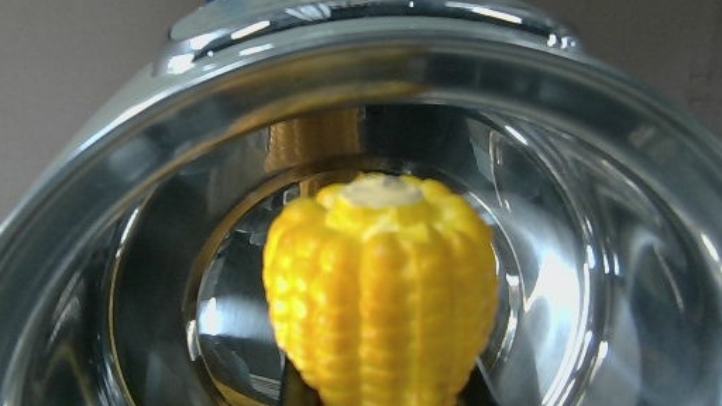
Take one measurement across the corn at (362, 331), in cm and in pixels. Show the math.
Actual size ≈ 4.6 cm
Edges: (275, 331), (490, 331)
Size in the image = 490 − 275 = 215 px
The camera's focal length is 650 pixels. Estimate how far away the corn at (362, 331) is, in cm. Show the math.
Distance from the camera = focal length × actual size ÷ size in the image = 650 × 4.6 ÷ 215 = 13.9 cm
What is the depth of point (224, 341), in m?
0.265
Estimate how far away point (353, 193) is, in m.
0.145
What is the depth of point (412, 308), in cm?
12.9
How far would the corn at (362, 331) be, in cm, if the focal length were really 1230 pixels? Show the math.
Distance from the camera = focal length × actual size ÷ size in the image = 1230 × 4.6 ÷ 215 = 26.3 cm
